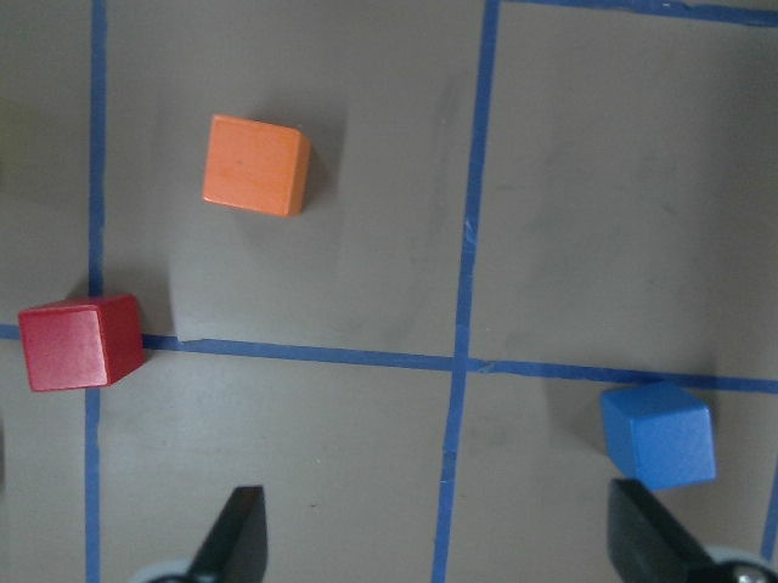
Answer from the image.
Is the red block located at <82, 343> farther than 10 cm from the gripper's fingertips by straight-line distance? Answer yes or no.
yes

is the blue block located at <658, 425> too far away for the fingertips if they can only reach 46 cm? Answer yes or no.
no

